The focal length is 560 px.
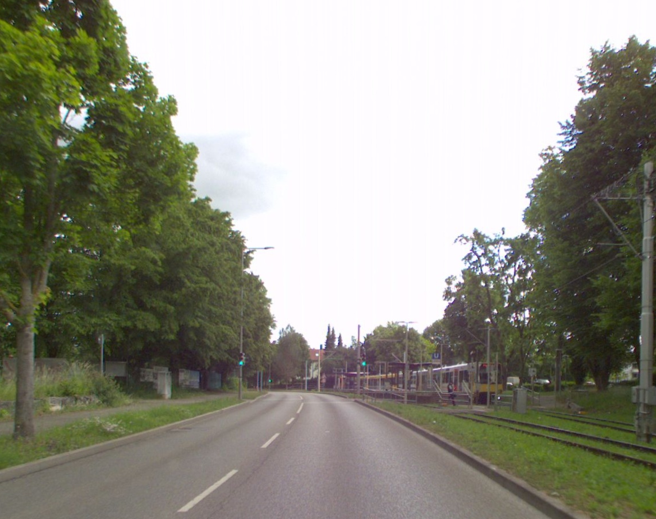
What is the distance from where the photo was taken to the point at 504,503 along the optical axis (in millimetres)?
6119

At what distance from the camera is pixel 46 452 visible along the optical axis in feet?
32.5

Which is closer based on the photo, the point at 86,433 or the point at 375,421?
the point at 86,433

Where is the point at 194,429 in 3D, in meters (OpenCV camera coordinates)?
(-3.90, 4.86, 15.68)

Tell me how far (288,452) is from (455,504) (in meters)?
5.52

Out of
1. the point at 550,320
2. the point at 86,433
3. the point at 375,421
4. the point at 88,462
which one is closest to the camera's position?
the point at 88,462

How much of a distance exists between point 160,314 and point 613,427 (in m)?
22.5

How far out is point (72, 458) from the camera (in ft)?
32.7

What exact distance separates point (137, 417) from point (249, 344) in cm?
3144

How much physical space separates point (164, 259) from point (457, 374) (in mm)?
30346

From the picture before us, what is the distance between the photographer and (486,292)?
2439 inches

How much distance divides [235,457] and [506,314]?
48911mm

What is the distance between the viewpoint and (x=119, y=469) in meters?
9.00

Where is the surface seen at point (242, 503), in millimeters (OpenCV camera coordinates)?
(-1062, 2919, 6406)

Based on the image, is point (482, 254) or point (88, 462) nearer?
point (88, 462)

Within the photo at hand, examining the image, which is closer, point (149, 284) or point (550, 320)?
point (149, 284)

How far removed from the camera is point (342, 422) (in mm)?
17370

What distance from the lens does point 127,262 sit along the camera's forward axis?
2721cm

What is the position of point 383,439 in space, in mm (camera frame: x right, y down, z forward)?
(1296, 4186, 12584)

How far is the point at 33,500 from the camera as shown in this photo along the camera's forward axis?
21.9 feet

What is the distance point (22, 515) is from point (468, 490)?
17.6 feet

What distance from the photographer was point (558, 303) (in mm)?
37545

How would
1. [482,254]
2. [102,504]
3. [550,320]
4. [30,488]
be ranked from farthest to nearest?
[482,254]
[550,320]
[30,488]
[102,504]
